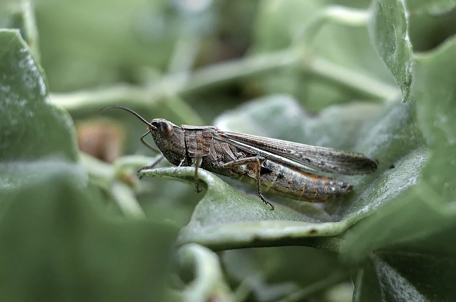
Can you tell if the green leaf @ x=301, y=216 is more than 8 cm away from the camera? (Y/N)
N
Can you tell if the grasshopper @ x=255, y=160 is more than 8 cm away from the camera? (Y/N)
N
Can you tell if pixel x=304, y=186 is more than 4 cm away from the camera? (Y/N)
Y
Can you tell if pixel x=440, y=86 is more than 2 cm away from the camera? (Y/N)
Y
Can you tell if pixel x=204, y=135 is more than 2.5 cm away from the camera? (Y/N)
Y
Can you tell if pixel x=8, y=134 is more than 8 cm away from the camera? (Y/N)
N
